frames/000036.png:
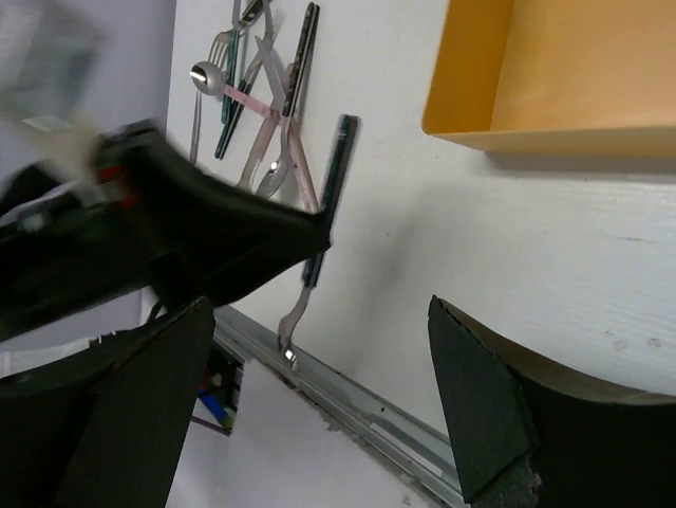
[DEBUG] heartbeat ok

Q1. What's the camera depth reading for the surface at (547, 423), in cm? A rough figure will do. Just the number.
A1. 7

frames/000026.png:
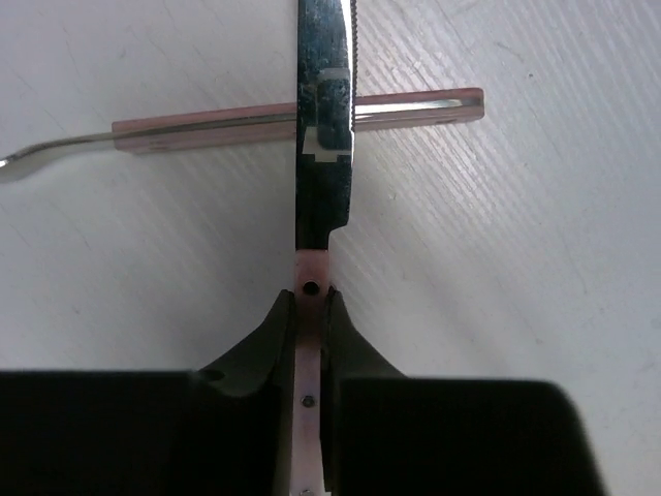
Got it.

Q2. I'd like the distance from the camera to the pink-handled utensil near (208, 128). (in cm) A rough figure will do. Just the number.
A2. 13

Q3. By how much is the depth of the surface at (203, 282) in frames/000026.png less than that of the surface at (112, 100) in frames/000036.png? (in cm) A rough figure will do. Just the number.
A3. 58

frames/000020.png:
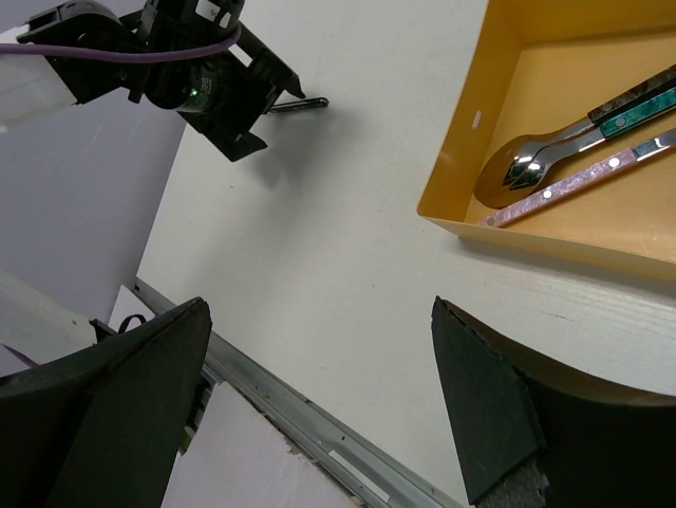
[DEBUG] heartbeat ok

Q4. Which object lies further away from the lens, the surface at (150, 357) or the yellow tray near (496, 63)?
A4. yellow tray near (496, 63)

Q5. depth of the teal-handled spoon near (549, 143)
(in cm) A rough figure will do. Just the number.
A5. 31

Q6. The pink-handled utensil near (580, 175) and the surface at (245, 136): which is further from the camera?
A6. surface at (245, 136)

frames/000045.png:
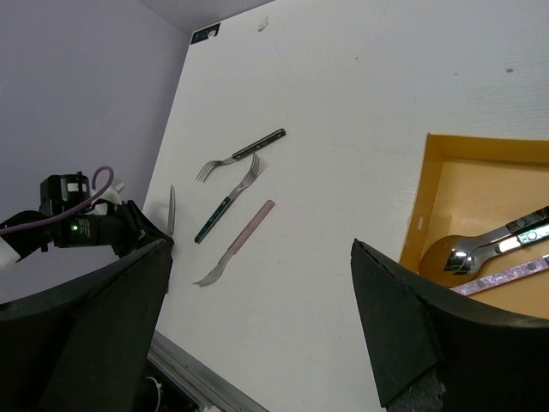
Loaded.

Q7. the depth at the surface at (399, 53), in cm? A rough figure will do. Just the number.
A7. 47

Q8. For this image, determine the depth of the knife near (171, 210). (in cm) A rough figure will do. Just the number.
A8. 74

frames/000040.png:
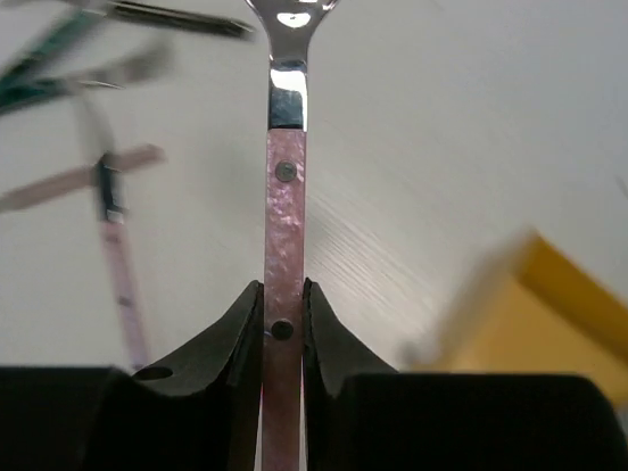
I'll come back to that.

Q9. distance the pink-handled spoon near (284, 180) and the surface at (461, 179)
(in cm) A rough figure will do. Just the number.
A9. 25

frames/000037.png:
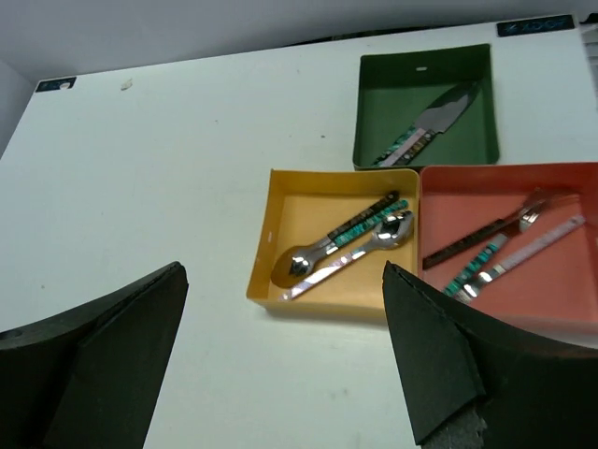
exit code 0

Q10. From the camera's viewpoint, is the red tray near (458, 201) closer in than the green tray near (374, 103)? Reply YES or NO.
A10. YES.

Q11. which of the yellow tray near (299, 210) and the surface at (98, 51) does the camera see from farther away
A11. surface at (98, 51)

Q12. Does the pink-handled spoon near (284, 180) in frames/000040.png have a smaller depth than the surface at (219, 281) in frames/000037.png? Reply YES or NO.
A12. YES.

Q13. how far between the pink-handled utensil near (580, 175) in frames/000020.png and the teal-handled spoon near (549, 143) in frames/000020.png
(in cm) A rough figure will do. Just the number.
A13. 4

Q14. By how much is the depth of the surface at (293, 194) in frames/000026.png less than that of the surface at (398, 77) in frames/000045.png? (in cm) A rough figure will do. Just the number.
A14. 32

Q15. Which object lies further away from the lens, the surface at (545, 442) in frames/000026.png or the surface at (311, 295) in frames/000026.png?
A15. surface at (311, 295) in frames/000026.png

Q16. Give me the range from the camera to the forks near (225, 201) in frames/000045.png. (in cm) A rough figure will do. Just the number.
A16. 61

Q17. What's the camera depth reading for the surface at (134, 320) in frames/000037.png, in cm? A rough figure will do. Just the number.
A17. 10

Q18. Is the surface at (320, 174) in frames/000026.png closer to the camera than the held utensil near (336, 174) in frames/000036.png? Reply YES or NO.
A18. YES.

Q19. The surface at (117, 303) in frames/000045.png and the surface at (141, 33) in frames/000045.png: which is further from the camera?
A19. surface at (141, 33) in frames/000045.png

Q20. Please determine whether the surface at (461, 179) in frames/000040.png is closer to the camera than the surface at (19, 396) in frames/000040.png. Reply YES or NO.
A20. NO.

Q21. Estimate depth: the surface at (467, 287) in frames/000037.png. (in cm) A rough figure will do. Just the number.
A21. 44

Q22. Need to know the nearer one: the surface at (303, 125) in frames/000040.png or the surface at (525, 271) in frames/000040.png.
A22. surface at (303, 125) in frames/000040.png

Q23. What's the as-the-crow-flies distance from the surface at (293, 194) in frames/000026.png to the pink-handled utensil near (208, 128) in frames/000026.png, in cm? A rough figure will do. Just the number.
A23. 4

